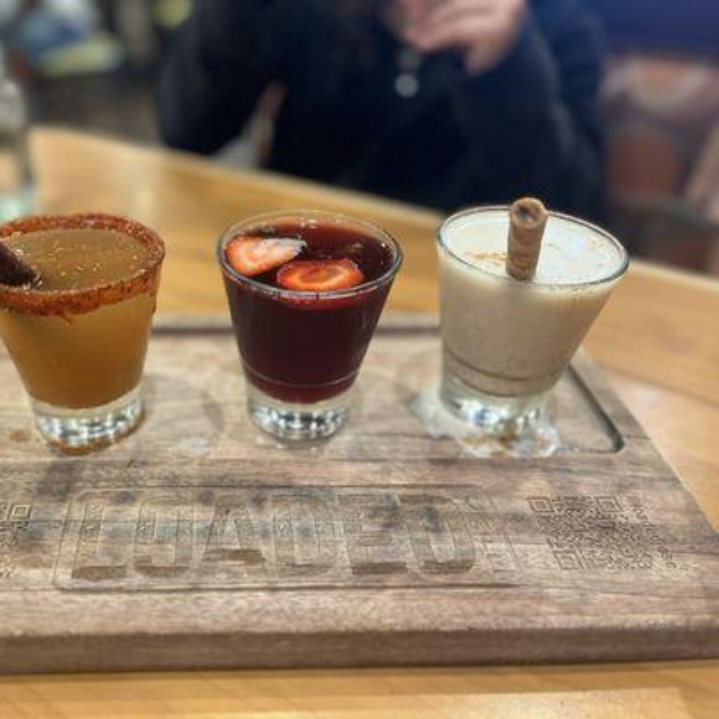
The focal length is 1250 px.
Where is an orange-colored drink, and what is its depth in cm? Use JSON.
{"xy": [79, 322], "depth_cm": 46.0}
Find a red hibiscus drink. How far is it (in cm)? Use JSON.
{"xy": [304, 313], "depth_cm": 46.2}
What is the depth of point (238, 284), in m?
0.471
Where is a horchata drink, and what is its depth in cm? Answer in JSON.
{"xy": [516, 315], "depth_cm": 47.7}
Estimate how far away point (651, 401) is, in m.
0.538
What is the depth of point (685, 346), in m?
0.580
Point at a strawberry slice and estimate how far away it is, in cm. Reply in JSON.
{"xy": [319, 274], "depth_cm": 47.9}
